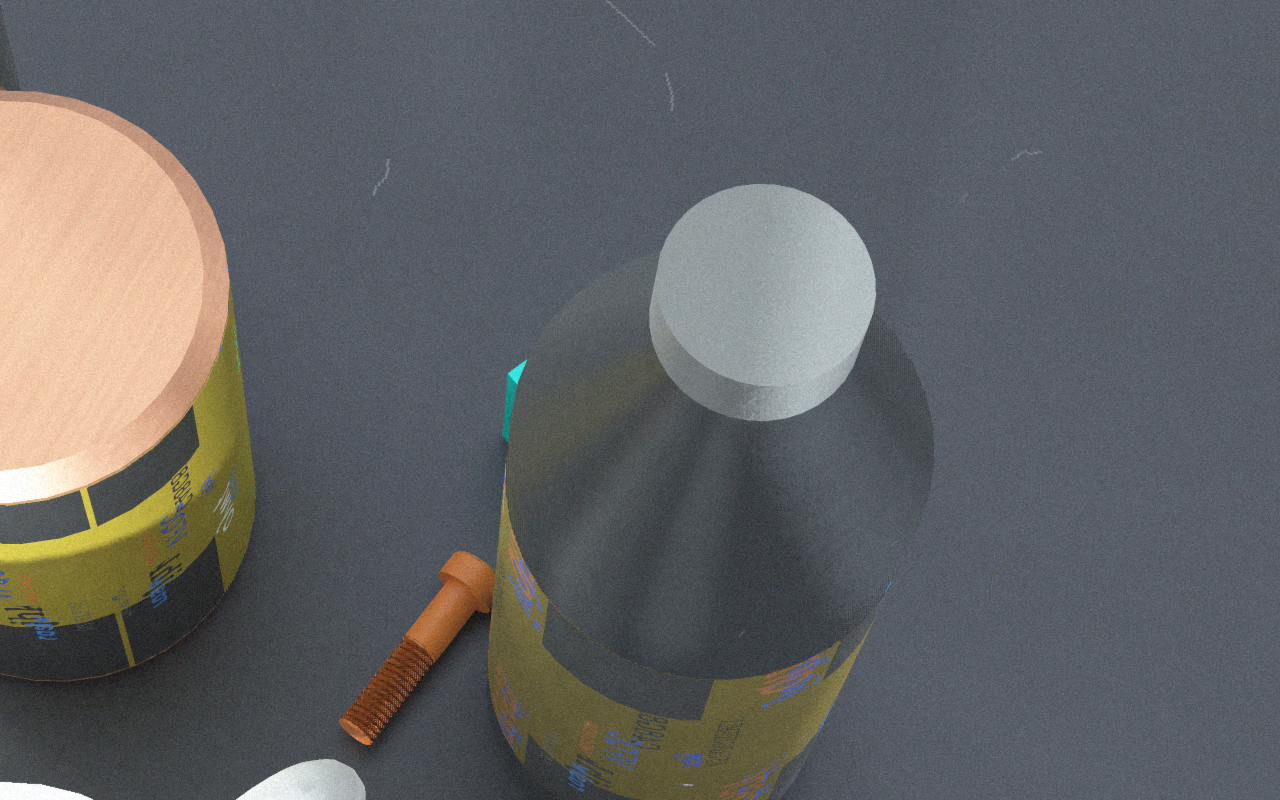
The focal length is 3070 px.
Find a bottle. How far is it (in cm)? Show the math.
Location: (702, 509)
Edges: (504, 477), (921, 517)
Apparent size = √((921 - 504)² + (517 - 477)²) = 419 px
Actual size ≈ 6.4 cm
Depth = focal length · actual size / apparent size = 3070 · 6.4 / 419 = 46.9 cm
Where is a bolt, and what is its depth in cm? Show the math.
Location: (422, 644)
Edges: (355, 737), (485, 563)
Apparent size = √((485 - 355)² + (737 - 563)²) = 217 px
Actual size ≈ 4.2 cm
Depth = focal length · actual size / apparent size = 3070 · 4.2 / 217 = 59.4 cm
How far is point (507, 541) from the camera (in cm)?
49.6
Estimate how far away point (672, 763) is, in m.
0.526
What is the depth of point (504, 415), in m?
0.605
